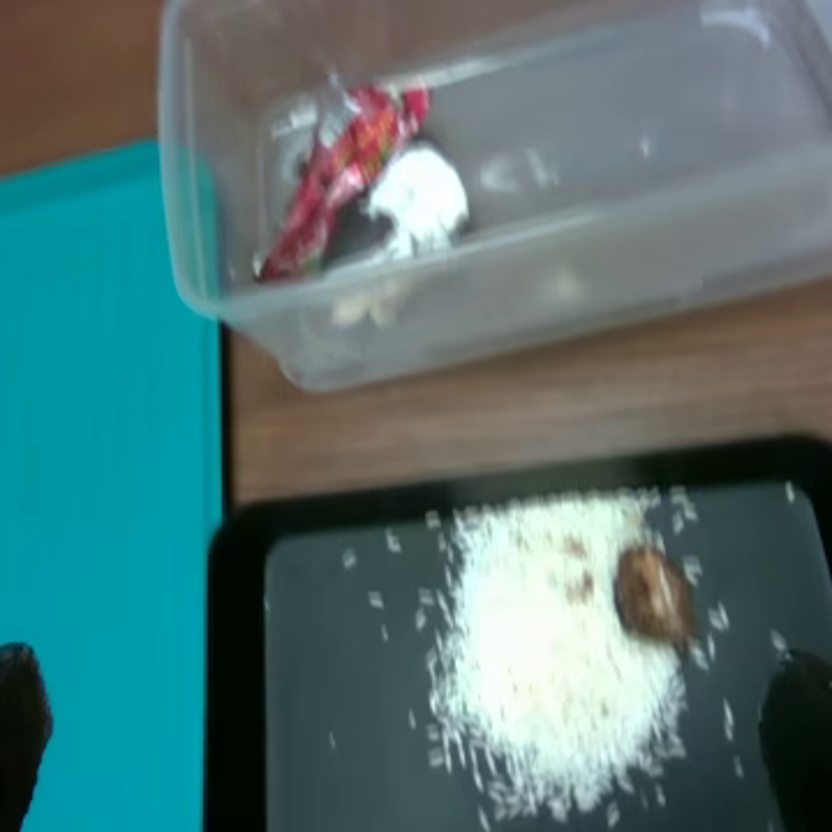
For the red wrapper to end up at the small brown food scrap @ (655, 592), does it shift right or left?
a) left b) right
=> b) right
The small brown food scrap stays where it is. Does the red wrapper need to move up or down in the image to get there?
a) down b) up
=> a) down
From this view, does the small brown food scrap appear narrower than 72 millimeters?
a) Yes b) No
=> a) Yes
